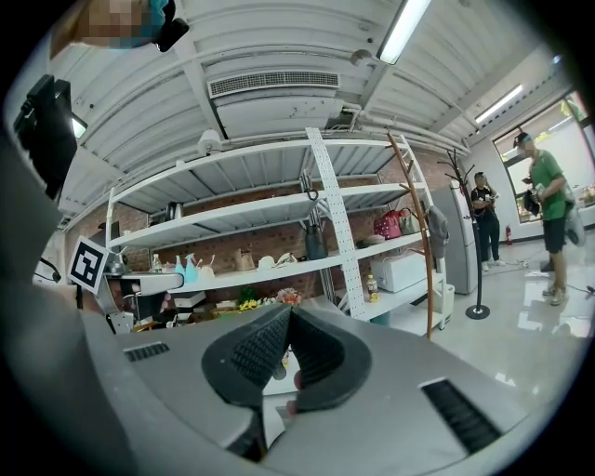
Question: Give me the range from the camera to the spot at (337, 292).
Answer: It's 137.8 centimetres away.

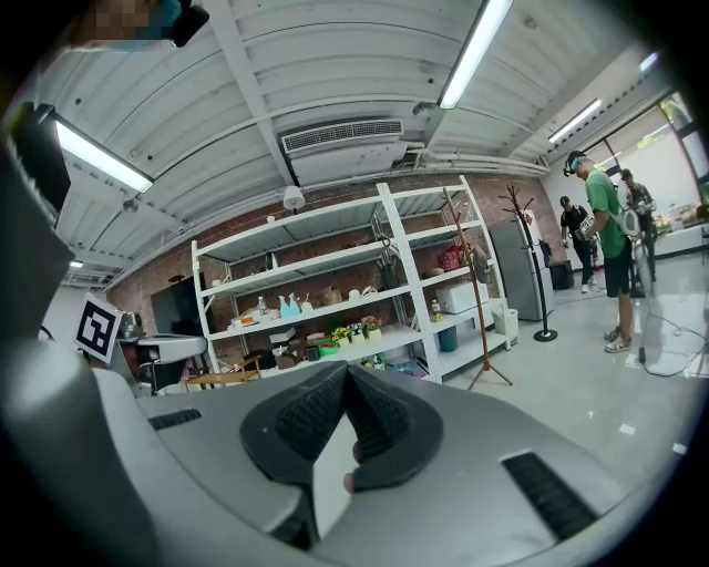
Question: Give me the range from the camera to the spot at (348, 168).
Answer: It's 180.8 centimetres away.

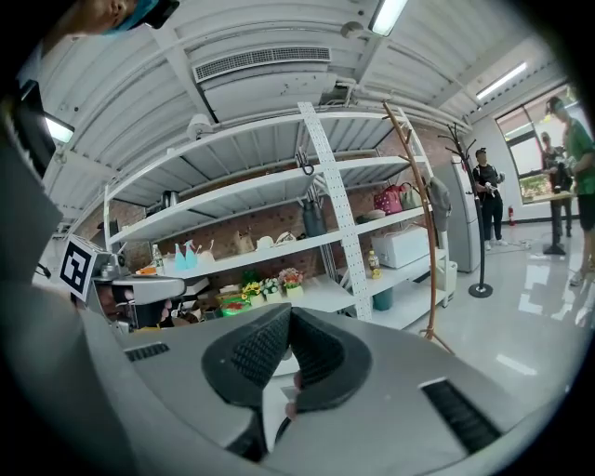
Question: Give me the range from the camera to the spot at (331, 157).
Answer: It's 80.4 centimetres away.

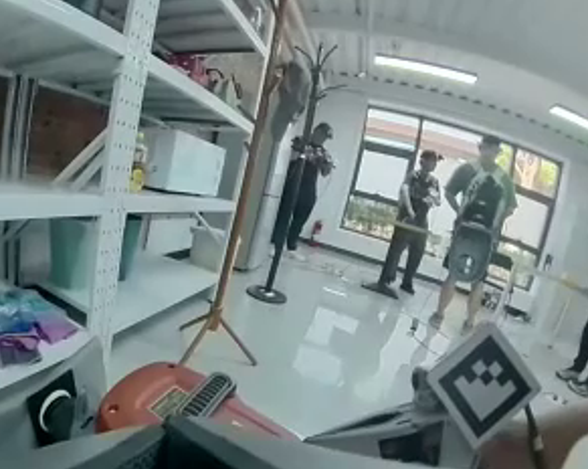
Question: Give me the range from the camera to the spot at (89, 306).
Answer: It's 72.8 centimetres away.

